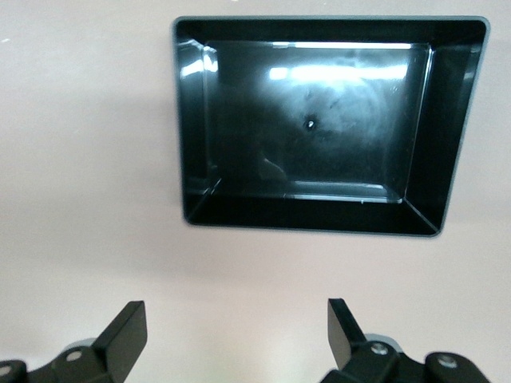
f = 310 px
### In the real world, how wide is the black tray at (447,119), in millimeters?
332

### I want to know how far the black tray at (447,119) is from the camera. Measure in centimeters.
36.8

